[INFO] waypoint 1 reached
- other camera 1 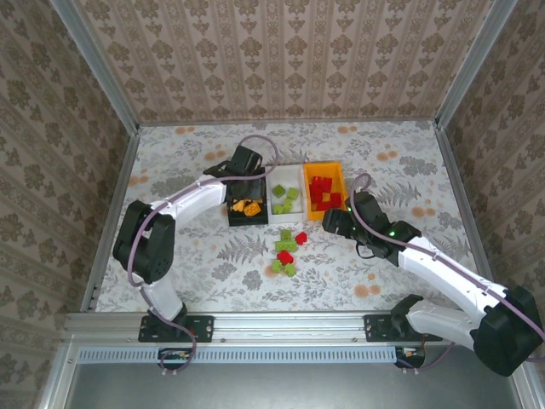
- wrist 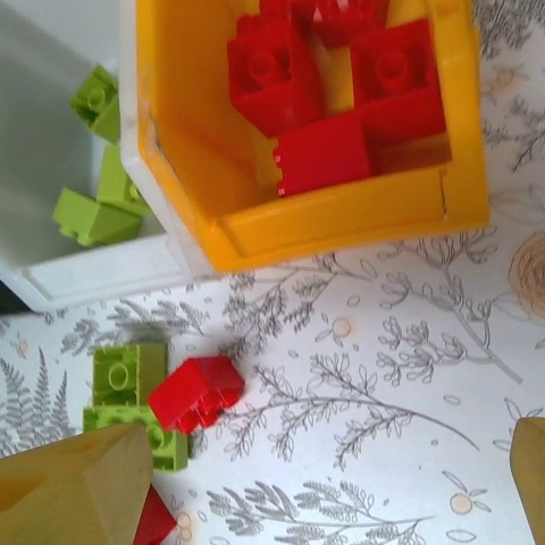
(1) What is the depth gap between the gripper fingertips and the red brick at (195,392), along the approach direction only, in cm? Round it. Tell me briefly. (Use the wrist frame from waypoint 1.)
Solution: The red brick at (195,392) is 9 cm ahead.
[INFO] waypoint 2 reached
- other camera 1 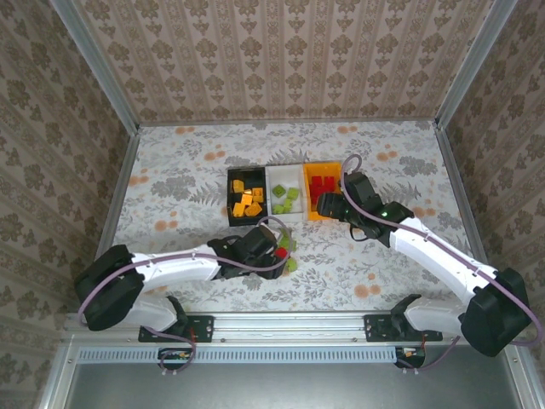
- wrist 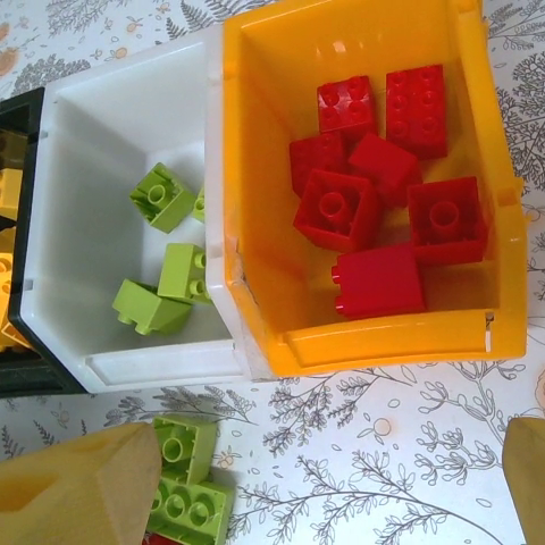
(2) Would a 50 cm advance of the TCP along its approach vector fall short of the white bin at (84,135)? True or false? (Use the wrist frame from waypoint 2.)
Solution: False.
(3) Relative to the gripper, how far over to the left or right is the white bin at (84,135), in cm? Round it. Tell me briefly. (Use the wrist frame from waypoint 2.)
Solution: About 15 cm to the left, I think.
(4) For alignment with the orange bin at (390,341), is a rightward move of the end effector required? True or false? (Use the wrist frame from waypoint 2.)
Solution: True.
